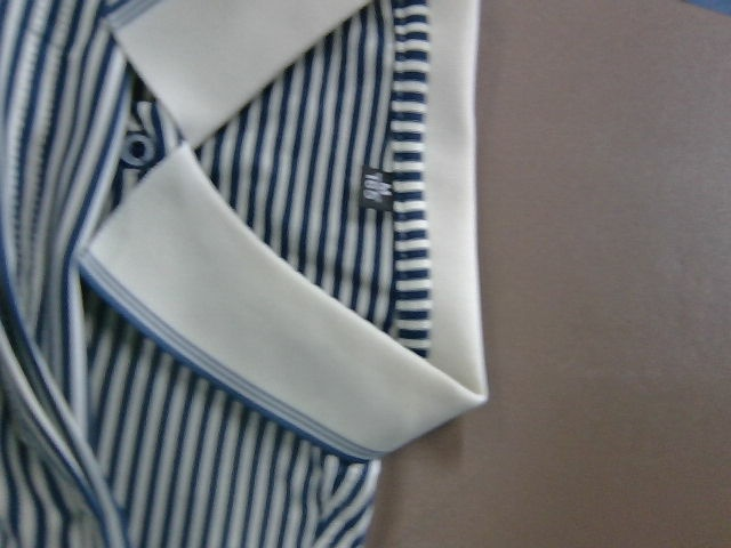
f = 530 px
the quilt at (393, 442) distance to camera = no quilt visible
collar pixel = (264, 331)
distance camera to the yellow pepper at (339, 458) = can't see any yellow pepper
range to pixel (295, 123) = 0.174 meters
